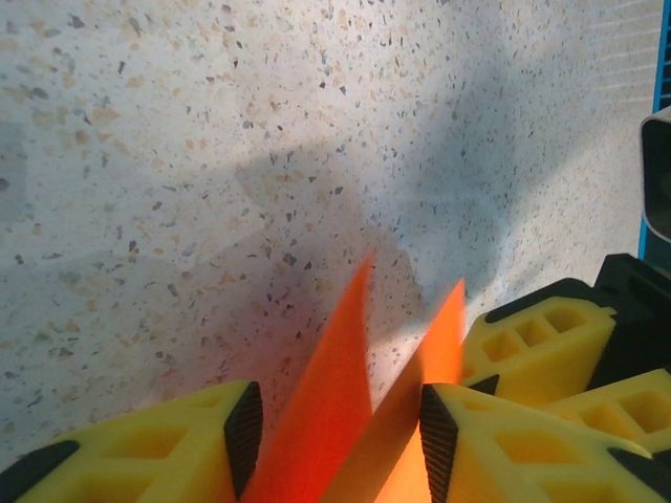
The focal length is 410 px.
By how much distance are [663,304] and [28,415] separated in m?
0.177

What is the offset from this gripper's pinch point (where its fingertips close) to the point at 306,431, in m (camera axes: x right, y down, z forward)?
(-0.010, 0.021, 0.032)

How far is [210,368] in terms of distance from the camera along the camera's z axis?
109 millimetres

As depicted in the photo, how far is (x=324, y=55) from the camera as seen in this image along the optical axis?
0.396 ft

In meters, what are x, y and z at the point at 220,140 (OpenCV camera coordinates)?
(-0.029, -0.028, 0.102)

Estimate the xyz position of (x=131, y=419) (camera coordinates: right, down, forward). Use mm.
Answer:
(-36, 30, 71)

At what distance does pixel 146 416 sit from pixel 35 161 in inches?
2.07

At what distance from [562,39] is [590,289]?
0.177 meters

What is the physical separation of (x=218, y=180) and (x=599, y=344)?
126mm

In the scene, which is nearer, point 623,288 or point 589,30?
point 623,288

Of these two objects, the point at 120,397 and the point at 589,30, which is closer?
the point at 120,397

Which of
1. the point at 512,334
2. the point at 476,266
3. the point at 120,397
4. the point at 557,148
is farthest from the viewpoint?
the point at 557,148

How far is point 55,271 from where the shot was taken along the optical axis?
8.2cm

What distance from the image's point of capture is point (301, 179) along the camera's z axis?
0.121 m

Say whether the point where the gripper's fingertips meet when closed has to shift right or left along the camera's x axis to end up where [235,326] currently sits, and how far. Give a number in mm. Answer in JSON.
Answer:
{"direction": "left", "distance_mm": 29}

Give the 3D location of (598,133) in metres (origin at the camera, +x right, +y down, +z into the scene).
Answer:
(0.203, -0.091, 0.313)

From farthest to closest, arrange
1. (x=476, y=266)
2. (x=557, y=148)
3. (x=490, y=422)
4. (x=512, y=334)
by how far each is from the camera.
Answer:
(x=557, y=148)
(x=476, y=266)
(x=512, y=334)
(x=490, y=422)

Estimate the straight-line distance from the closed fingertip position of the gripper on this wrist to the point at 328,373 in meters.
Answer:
0.046

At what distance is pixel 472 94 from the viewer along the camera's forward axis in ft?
0.591

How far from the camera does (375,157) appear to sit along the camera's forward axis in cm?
14.3

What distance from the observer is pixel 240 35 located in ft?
0.335

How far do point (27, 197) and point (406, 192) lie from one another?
0.118 metres

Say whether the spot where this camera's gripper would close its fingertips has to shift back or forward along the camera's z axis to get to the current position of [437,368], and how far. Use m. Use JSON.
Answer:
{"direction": "forward", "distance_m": 0.018}

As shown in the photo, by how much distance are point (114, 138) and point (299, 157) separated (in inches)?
1.96

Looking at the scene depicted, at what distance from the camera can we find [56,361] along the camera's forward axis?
8.4 cm

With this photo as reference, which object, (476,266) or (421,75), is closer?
(421,75)

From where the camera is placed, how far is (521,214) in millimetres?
234
